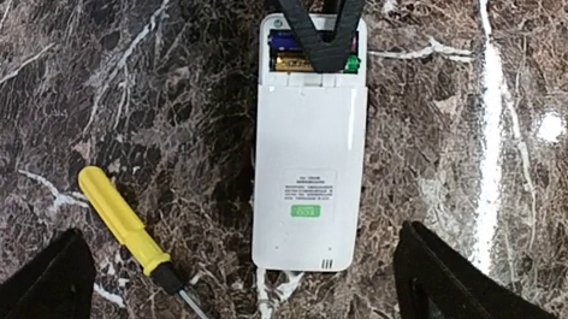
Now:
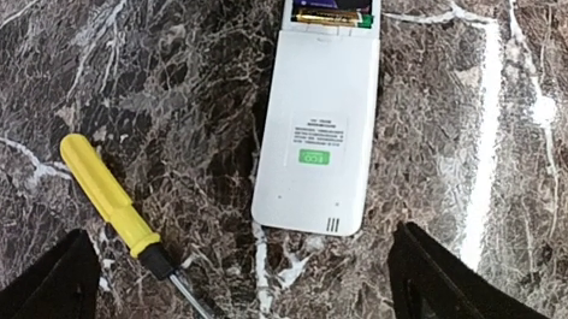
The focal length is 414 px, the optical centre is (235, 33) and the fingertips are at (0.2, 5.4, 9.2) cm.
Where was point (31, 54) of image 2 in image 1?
[49, 94]
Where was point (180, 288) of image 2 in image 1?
[189, 302]
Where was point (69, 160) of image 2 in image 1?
[86, 190]
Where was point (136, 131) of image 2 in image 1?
[147, 163]
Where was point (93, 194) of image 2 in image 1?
[109, 220]
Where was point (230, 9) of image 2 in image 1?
[229, 51]
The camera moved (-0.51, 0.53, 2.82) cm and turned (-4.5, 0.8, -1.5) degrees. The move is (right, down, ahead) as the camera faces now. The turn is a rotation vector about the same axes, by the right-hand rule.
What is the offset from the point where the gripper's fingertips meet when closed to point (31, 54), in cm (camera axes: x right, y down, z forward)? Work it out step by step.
Match in image 1: (49, 94)
Lens distortion: too large to triangulate
Depth by eye: about 27.0 cm
Right of the camera: about -14.5 cm
Down from the camera: about 1.5 cm
Offset = (right, down, depth) - fingertips = (-14.5, 1.5, 27.0) - (0.2, 5.4, 9.2) = (-14.7, -3.9, 17.8) cm
Between the fingers? no
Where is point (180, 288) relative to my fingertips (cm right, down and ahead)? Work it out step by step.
Match in image 1: (189, 302)
Lens distortion: too large to triangulate
Depth by eye: about 19.1 cm
Right of the camera: about -2.9 cm
Down from the camera: about 13.6 cm
Offset = (right, down, depth) - fingertips = (-2.9, 13.6, 19.1) - (0.2, 5.4, 9.2) = (-3.1, 8.2, 9.9) cm
Between the fingers? no
